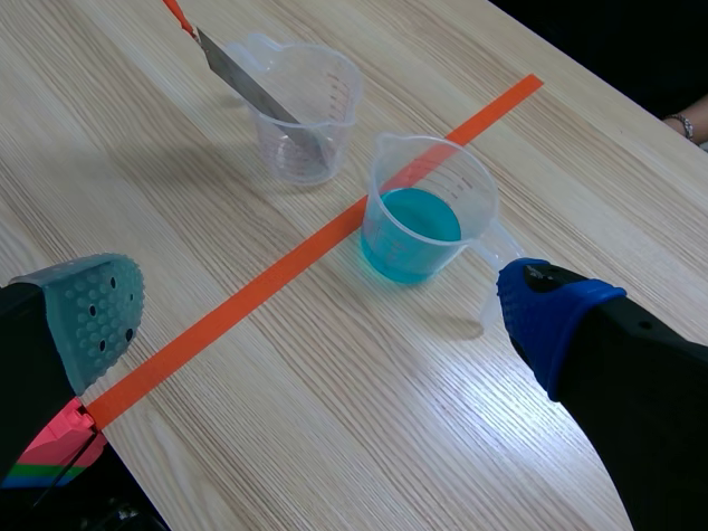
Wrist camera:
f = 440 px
What's the depth of pixel <86, 517> in this frame in cm?
28.0 cm

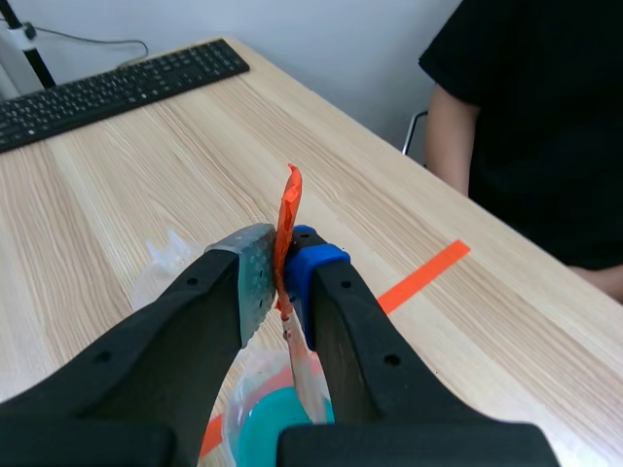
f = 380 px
What's the depth of pixel <365, 145> in this frame in cm?
56.1 cm

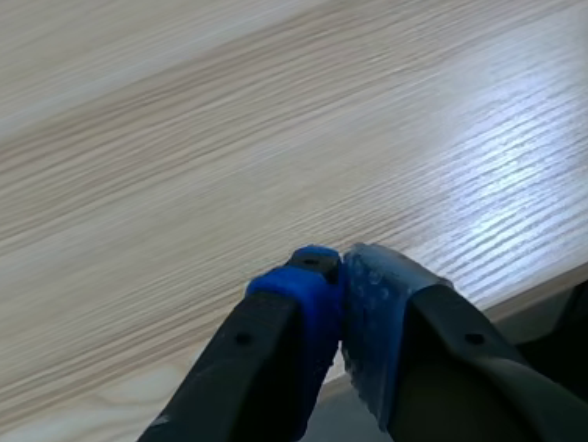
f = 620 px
What's the depth of pixel <212, 322> in this frame in cm?
24.3 cm

